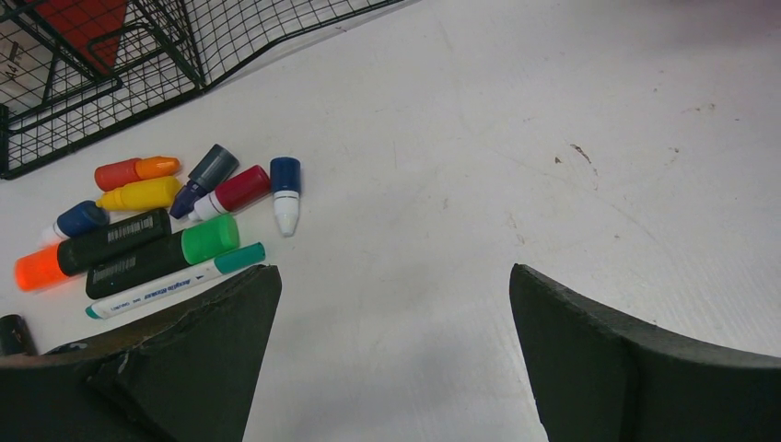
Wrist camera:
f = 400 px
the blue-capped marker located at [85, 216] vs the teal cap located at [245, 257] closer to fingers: The teal cap
